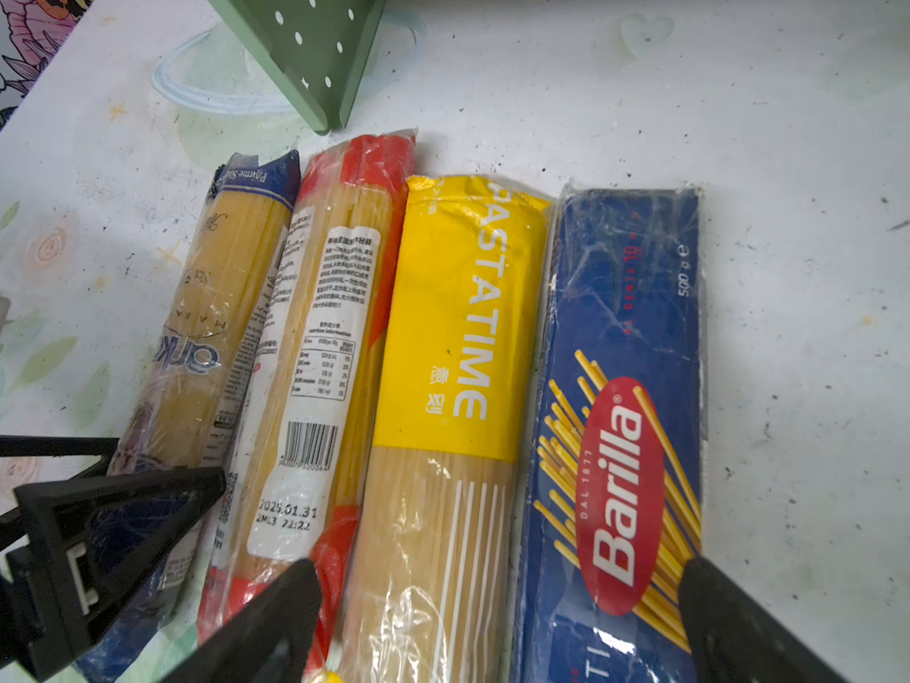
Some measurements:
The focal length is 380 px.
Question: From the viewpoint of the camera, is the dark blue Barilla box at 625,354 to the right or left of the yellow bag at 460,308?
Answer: right

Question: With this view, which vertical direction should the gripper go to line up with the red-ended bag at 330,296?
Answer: up

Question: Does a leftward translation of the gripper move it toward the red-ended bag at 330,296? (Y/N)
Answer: Y

